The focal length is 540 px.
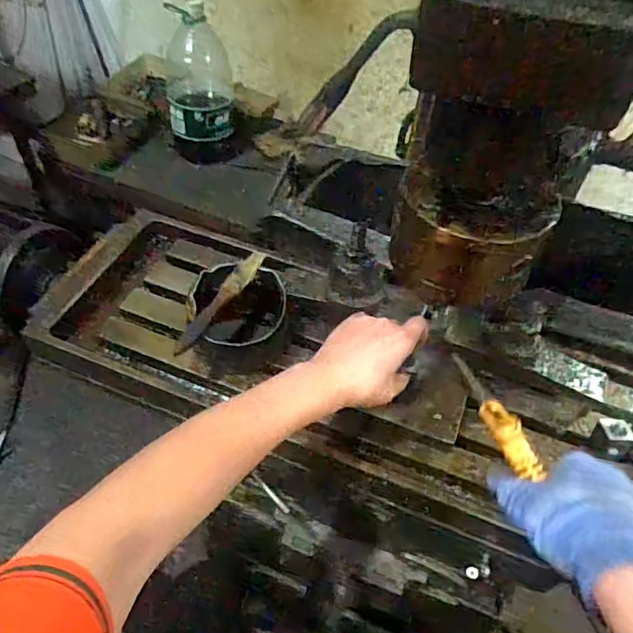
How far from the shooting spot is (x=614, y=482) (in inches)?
14.52

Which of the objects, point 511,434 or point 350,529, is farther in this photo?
point 350,529

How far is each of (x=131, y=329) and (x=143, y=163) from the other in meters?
1.197

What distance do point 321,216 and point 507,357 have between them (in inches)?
12.14

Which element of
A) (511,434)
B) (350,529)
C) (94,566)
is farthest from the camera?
(350,529)

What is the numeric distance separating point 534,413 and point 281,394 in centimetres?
28.8

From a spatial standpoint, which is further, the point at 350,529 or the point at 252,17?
the point at 252,17

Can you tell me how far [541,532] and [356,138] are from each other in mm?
1626

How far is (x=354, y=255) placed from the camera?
1.796 feet

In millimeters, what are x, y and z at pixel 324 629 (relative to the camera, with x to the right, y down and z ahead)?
(9, 357, 589)

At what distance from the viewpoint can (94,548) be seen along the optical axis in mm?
272

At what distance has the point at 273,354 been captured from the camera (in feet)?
1.884

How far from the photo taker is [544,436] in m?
0.553

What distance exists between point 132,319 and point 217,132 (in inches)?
43.11

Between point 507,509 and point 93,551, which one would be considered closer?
point 93,551

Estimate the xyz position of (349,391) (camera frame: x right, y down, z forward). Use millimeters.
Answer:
(27, 63, 443)

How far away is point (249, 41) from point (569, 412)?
1557mm

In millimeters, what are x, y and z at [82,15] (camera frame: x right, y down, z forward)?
(-782, -996, 1892)

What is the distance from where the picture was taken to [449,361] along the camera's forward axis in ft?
1.796

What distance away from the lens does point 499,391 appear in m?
0.547

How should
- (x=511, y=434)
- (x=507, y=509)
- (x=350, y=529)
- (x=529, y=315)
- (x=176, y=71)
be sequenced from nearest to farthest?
1. (x=507, y=509)
2. (x=511, y=434)
3. (x=529, y=315)
4. (x=350, y=529)
5. (x=176, y=71)

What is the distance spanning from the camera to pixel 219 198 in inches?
69.73

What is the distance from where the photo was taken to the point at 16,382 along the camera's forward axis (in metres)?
0.594
